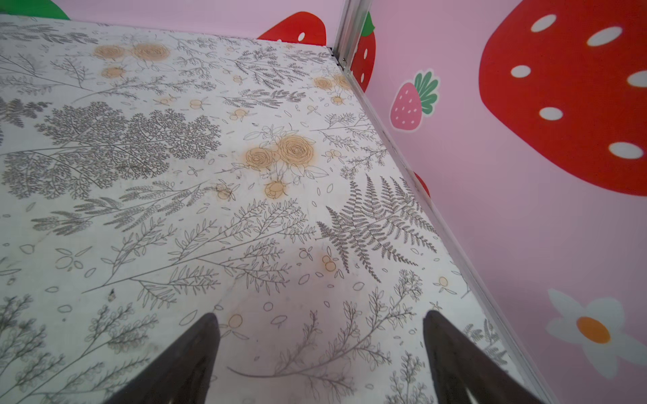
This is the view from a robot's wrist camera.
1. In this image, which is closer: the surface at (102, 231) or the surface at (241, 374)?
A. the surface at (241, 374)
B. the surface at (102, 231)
A.
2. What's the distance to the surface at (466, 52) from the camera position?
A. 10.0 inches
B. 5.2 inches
A.
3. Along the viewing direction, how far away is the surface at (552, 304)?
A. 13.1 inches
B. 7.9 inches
B.
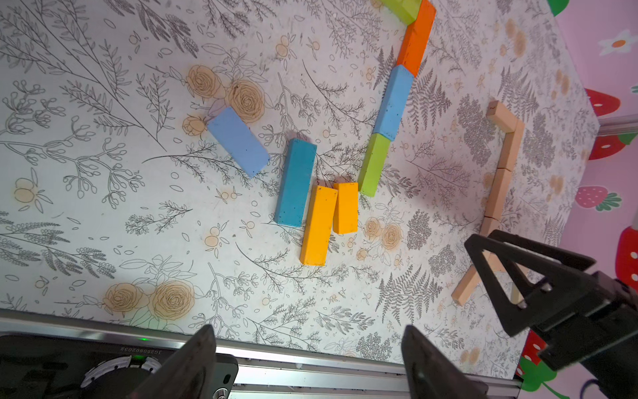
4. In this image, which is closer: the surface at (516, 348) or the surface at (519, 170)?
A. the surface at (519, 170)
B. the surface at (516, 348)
A.
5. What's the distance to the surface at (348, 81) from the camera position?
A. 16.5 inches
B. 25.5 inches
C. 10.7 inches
C.
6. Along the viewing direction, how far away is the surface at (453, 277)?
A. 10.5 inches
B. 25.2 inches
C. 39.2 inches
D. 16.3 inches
D.
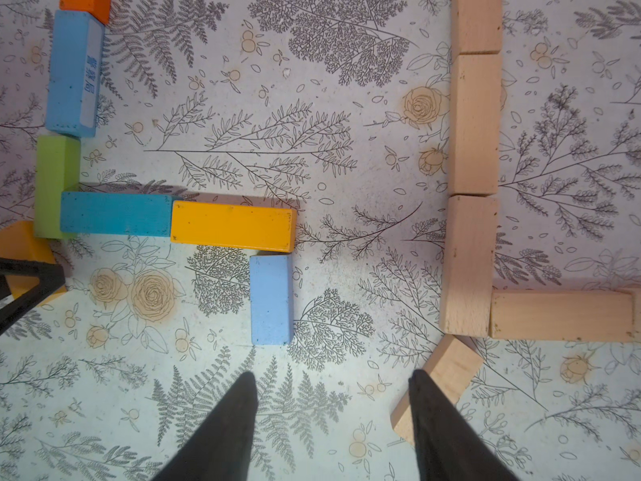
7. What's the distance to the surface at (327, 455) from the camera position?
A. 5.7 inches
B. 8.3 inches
B.
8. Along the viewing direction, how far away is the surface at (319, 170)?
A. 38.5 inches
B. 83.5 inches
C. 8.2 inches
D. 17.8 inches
C.
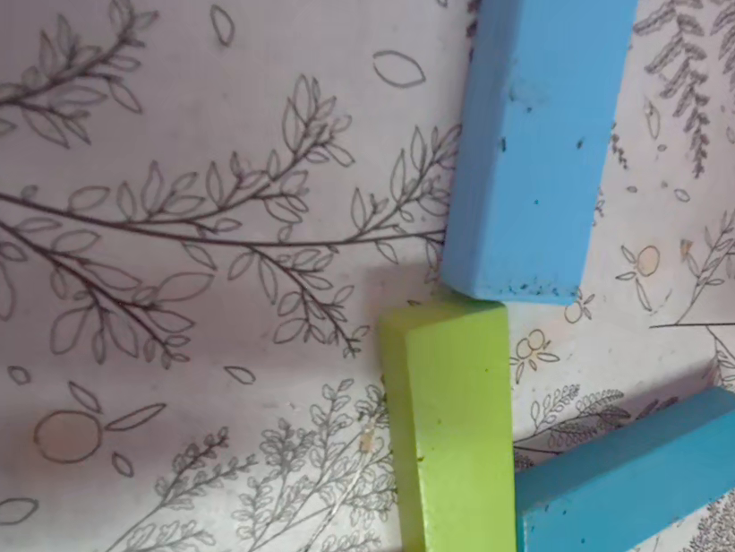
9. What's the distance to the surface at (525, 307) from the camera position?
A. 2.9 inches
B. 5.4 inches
B.
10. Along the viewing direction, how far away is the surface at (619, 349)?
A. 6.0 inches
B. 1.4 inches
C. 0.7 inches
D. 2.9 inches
A.
